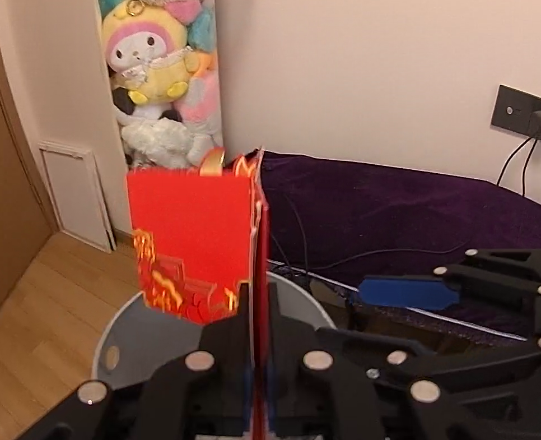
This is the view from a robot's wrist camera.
From the viewpoint of this photo, the surface at column 292, row 134 is 802 millimeters away.
From the lens, the surface at column 4, row 234 is about 1177 millimeters away.
Comparing how far the surface at column 300, row 267 and the surface at column 51, row 329 are from the camera, the nearer is the surface at column 300, row 267.
Taking depth into account, the surface at column 117, row 47 and the surface at column 300, row 267 are 530 millimeters apart.
The estimated depth of the surface at column 117, row 47 from the camera is 521 millimeters.
The distance from the camera to the surface at column 505, row 331 is 509 millimeters.
The surface at column 411, row 119 appears at a camera distance of 665 millimeters.
